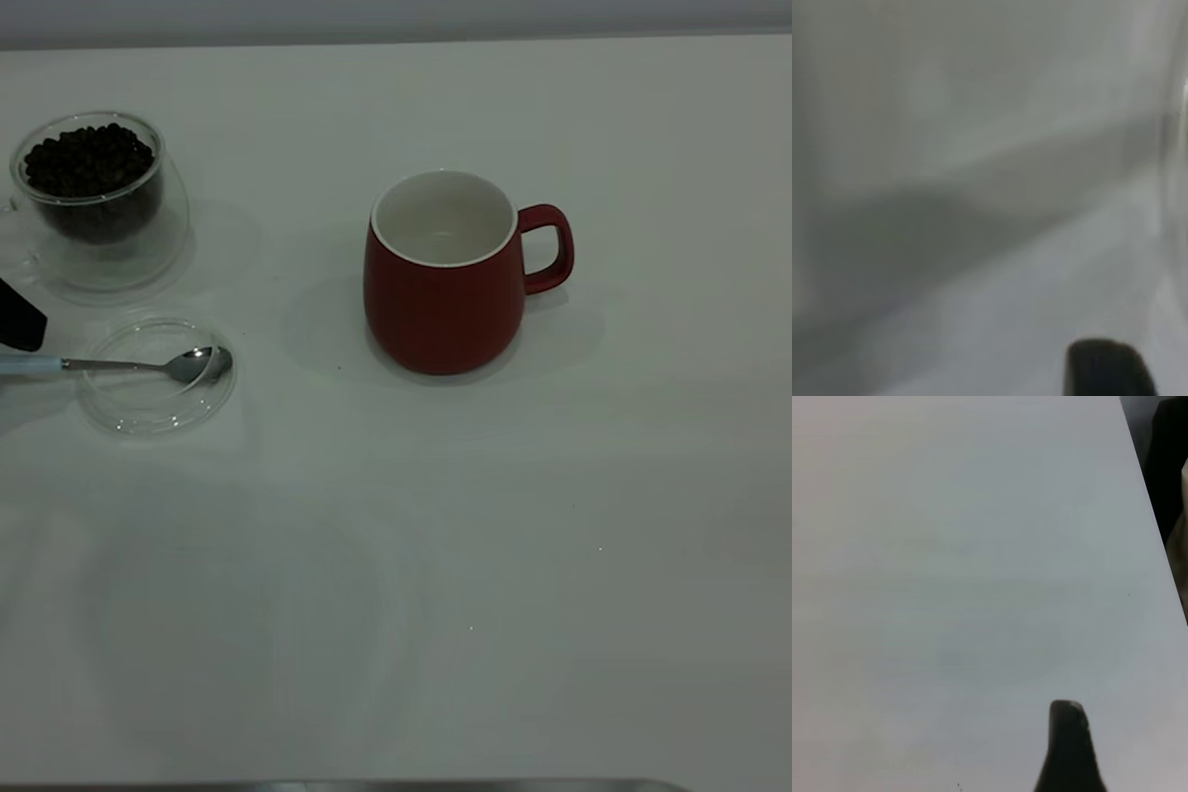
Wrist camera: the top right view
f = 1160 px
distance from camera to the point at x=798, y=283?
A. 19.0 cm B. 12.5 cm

B. 12.5 cm

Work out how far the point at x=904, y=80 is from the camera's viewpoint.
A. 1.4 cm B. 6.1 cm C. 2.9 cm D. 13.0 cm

D. 13.0 cm

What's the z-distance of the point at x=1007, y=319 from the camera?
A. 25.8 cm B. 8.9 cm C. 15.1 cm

C. 15.1 cm

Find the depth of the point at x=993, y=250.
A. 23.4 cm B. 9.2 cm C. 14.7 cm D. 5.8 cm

C. 14.7 cm

